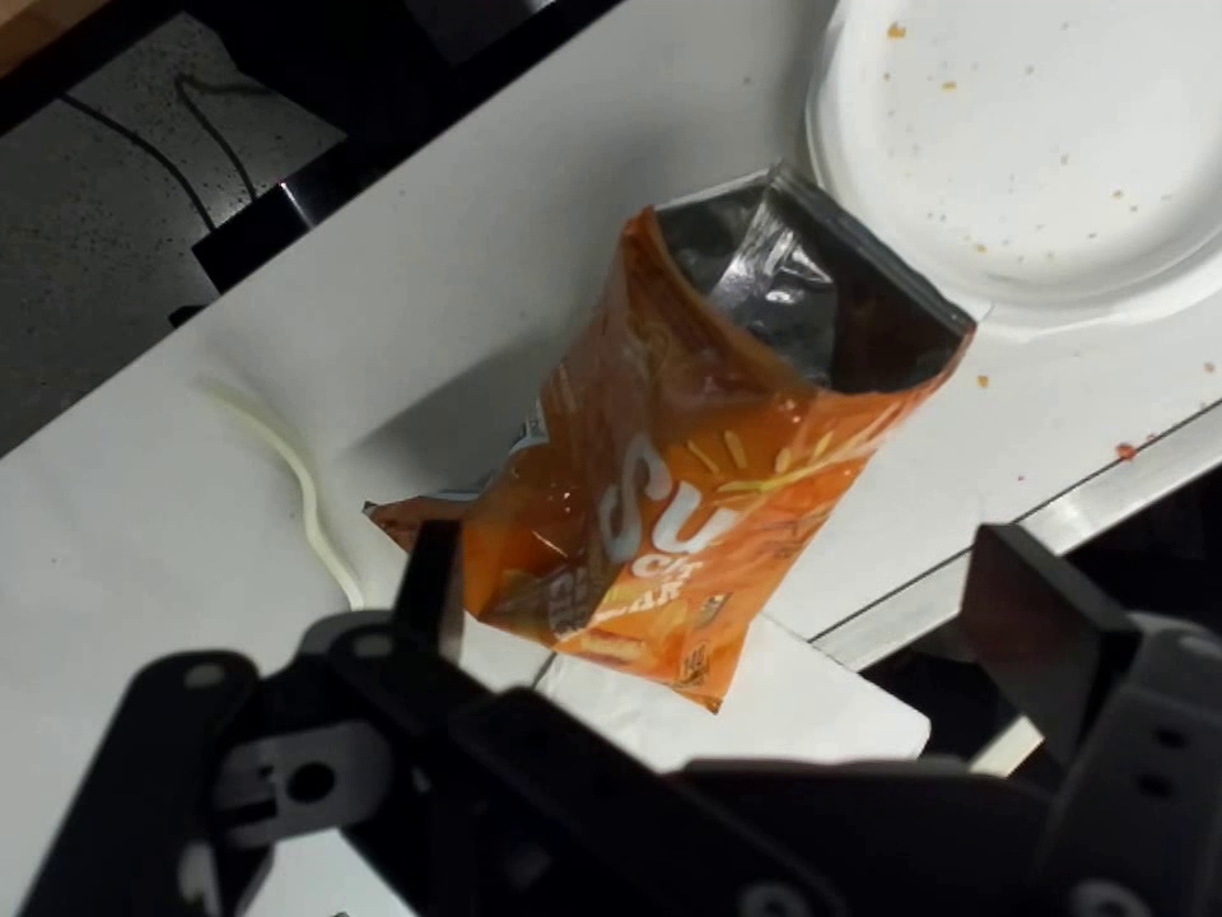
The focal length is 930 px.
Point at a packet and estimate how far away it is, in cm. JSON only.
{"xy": [713, 335], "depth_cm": 19.0}
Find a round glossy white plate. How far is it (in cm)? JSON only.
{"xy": [1074, 144], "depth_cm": 27.6}
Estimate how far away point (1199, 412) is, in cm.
28.9
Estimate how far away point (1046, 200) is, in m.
0.28
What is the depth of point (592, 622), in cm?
23.4
